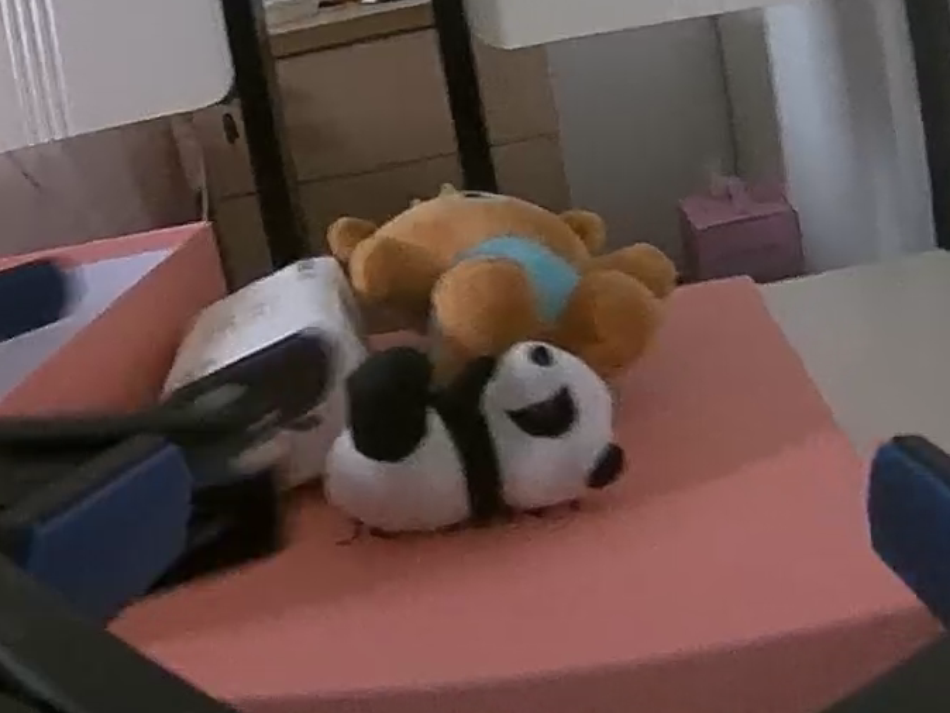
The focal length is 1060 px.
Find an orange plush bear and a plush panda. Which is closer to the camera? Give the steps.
Orange plush bear: at (481, 269), depth ≈ 42.1 cm
Plush panda: at (512, 434), depth ≈ 36.9 cm
Comparison: 36.9 < 42.1
Closer to the camera: plush panda
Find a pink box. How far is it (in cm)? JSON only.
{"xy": [739, 231], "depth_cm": 130.8}
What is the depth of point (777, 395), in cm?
43.9
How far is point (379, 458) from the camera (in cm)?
35.6
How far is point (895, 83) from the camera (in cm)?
85.7
